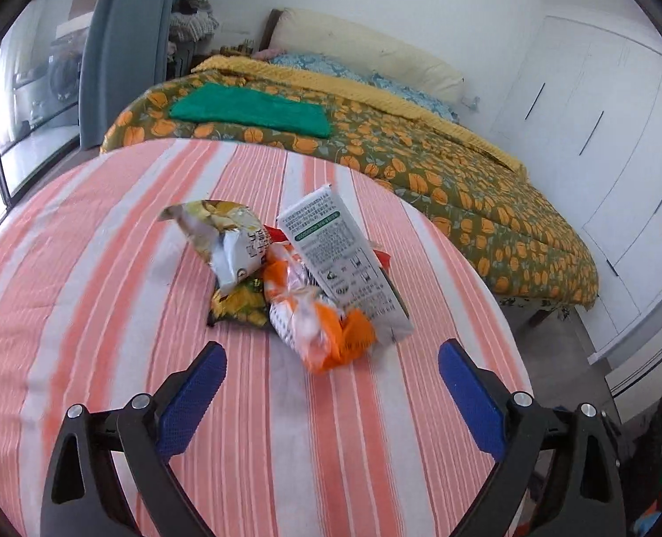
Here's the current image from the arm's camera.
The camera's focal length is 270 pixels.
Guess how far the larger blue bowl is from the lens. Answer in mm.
I don't see any larger blue bowl in this image.
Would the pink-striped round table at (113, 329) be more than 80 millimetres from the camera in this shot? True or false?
true
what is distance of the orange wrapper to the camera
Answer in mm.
About 145 millimetres.
